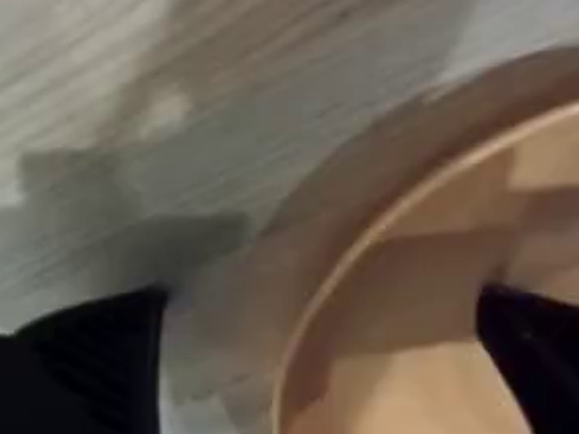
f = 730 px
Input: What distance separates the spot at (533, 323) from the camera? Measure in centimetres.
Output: 18.4 cm
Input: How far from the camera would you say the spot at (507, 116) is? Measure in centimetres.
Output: 20.1 cm
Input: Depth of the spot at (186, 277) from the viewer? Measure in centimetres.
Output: 20.1 cm
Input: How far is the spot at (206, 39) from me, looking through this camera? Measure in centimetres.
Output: 16.8 cm
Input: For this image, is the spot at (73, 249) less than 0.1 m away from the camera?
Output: nope
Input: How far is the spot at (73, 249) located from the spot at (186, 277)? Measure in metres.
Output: 0.033 m
